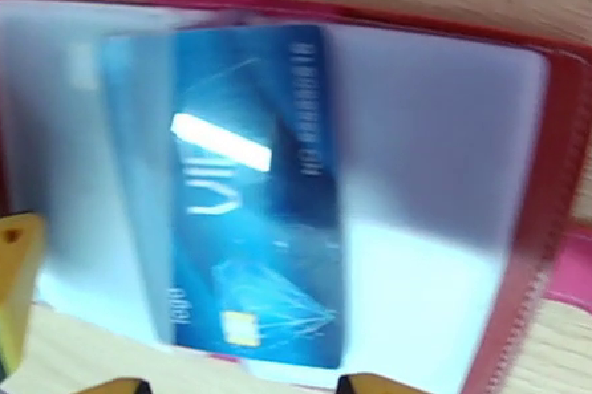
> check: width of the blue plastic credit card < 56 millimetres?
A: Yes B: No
A: Yes
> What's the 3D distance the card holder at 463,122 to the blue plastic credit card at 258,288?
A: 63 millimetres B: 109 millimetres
A: 63 millimetres
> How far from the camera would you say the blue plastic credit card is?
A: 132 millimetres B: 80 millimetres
A: 132 millimetres
